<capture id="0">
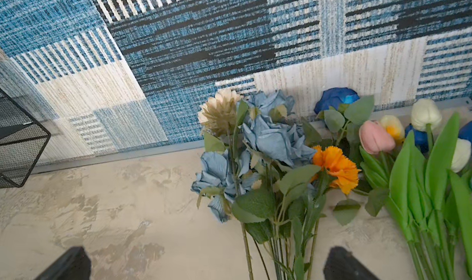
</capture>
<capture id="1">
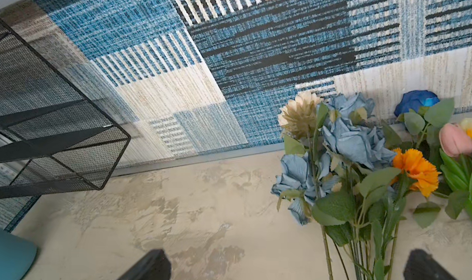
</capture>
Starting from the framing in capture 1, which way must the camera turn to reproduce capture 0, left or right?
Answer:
right
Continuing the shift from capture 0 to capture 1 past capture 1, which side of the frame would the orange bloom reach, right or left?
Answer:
right
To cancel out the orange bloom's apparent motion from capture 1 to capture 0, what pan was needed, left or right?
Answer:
left
